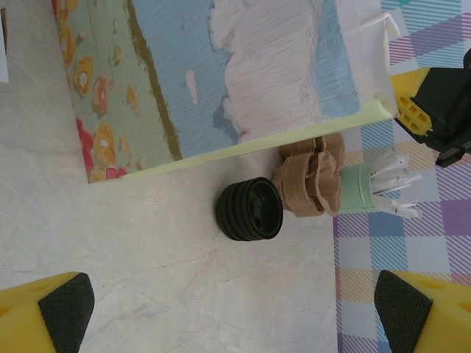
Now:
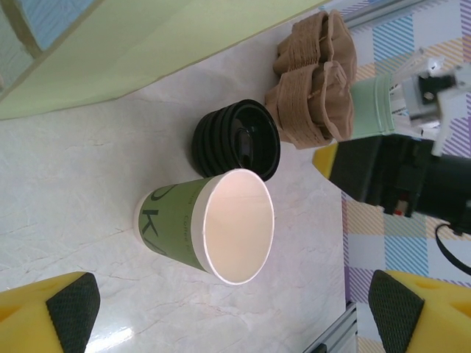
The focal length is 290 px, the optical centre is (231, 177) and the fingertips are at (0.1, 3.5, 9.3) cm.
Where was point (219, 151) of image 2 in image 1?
[239, 213]
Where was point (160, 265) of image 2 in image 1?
[185, 298]
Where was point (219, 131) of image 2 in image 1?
[240, 198]
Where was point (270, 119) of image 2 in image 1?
[276, 192]
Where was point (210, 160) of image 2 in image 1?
[231, 219]
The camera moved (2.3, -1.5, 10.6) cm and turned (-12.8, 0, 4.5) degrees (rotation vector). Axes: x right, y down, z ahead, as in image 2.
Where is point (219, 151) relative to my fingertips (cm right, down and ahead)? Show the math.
Match in image 1: (239, 213)
Lens distortion: small
Corrected for the turn = (239, 213) rotated by (12.8, 0, -4.5) degrees = (239, 147)
Shift in x = 239 - 219 = 20 px
Pixels from centre = 239 - 231 = 8 px
Depth = (focal length * move right - pixels from centre * move ahead) / shift = (290 * 2.3 - 8 * 10.6) / 20 = (667 - 84.8) / 20 = 582.2 / 20 = 29.1 cm
Right of the camera = (x - centre x) * depth / focal length = (219 - 231) * 29.1 / 290 = -1.2 cm
Down from the camera = (y - centre y) * depth / focal length = (151 - 177) * 29.1 / 290 = -2.6 cm
Offset = (right, down, depth) - fingertips = (-1.2, -2.6, 29.1) - (0.1, 3.5, 9.3) = (-1.3, -6.1, 19.8) cm
If I closed now, would that point be between the fingertips? no
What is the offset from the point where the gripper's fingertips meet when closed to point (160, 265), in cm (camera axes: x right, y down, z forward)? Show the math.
Match in image 1: (185, 298)
Lens distortion: small
Corrected for the turn = (185, 298) rotated by (12.8, 0, -4.5) degrees = (195, 230)
Shift in x = 195 - 160 = 35 px
Pixels from centre = 195 - 231 = -36 px
Depth = (focal length * move right - pixels from centre * move ahead) / shift = (290 * 2.3 - (-36) * 10.6) / 35 = (667 - (-381.6)) / 35 = 1048.6 / 35 = 30.0 cm
Right of the camera = (x - centre x) * depth / focal length = (160 - 231) * 30.0 / 290 = -7.3 cm
Down from the camera = (y - centre y) * depth / focal length = (265 - 177) * 30.0 / 290 = 9.1 cm
Offset = (right, down, depth) - fingertips = (-7.3, 9.1, 30.0) - (0.1, 3.5, 9.3) = (-7.4, 5.6, 20.7) cm
If I closed now, would that point be between the fingertips? no
